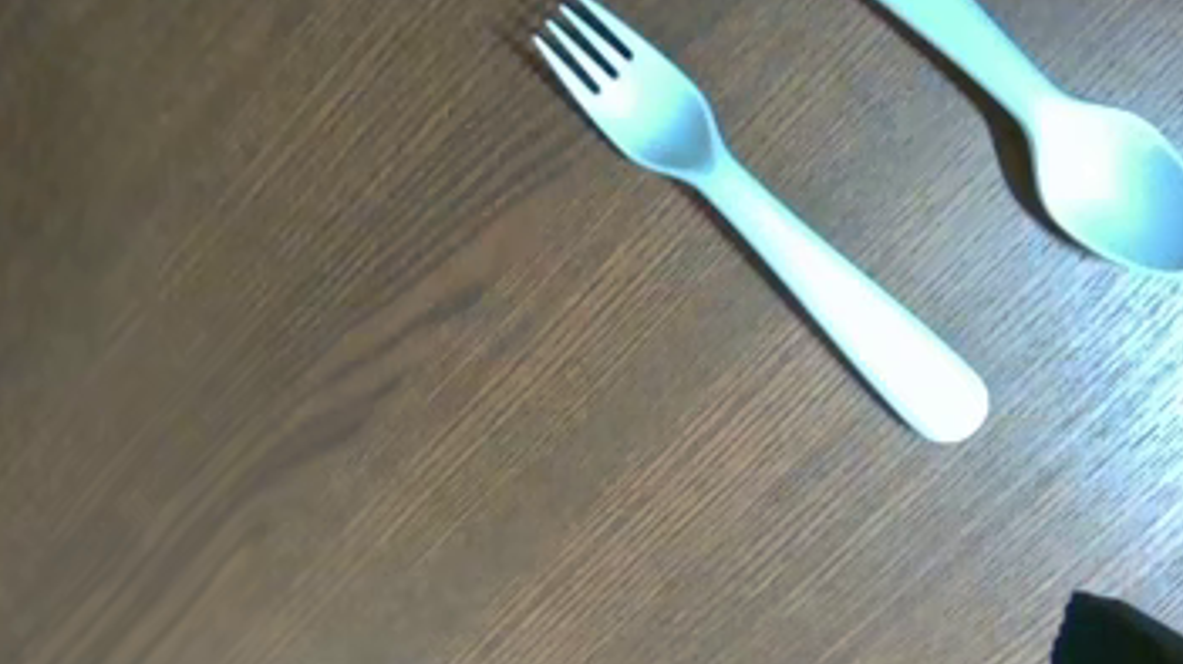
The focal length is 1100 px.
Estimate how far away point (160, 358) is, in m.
0.32
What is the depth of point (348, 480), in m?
0.32
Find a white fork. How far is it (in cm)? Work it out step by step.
Location: (628, 85)
Edges: (555, 15), (973, 432)
Span in the image = sqrt((973 - 555)^2 + (432 - 15)^2) = 590 px
Real span: about 16.0 cm
Distance = focal length * real span / span in the image = 1100 * 16.0 / 590 = 29.8 cm
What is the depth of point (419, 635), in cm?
32.6
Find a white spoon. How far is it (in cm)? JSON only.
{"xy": [1124, 193], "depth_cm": 28.3}
